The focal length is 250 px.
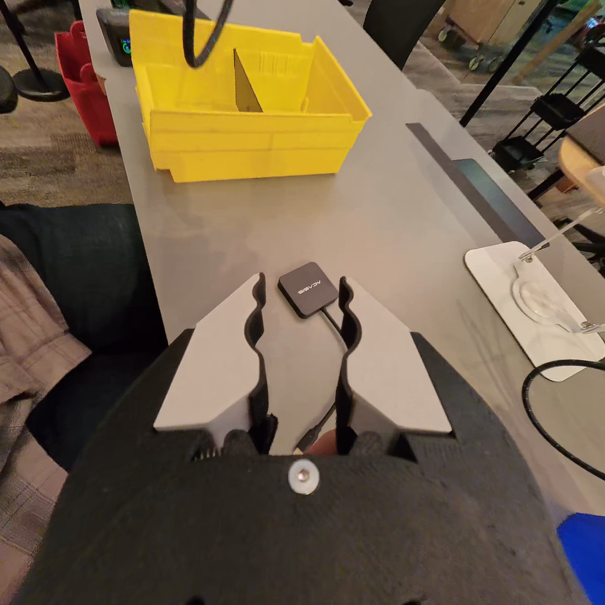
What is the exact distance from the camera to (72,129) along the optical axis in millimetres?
1236

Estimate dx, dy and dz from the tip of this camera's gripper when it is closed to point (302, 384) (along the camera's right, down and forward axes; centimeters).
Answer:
(-0.1, 10.4, 12.4)

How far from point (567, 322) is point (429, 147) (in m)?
0.431

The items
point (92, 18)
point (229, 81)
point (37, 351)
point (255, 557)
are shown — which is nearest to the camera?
point (255, 557)

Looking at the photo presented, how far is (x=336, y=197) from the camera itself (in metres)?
0.423

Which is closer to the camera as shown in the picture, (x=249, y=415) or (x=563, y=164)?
(x=249, y=415)

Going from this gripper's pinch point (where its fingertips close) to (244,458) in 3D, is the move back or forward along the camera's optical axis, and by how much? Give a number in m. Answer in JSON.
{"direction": "back", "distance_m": 0.100}

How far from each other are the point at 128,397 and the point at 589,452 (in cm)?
50.8

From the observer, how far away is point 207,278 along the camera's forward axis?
30.7 centimetres

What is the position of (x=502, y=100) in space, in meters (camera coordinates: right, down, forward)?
(2.096, -2.119, 2.665)

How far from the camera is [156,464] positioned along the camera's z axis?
0.179 feet

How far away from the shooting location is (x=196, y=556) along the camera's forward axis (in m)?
0.040

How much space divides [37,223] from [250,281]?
333mm

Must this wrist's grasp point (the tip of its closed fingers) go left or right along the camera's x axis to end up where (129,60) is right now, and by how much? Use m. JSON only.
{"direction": "left", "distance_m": 0.308}

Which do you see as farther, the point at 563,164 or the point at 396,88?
the point at 396,88

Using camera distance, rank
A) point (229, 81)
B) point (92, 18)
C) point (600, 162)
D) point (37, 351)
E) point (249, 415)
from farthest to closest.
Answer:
point (92, 18), point (229, 81), point (600, 162), point (37, 351), point (249, 415)

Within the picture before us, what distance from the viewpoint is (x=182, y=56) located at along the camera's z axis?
37.8 cm

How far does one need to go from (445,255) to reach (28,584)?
48.8 cm

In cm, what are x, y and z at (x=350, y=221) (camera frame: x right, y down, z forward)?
(7.7, -12.8, 40.5)

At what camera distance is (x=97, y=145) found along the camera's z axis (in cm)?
122.5

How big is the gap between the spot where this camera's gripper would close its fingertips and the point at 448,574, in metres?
0.129

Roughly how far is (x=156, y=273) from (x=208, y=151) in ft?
0.564

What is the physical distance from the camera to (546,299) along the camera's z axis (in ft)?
1.349

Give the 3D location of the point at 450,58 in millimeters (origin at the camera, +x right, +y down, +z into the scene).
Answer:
(1666, -2739, 2852)

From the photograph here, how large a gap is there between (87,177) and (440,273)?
1481mm

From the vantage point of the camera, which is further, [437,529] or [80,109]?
[80,109]

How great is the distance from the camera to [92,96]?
1.039m
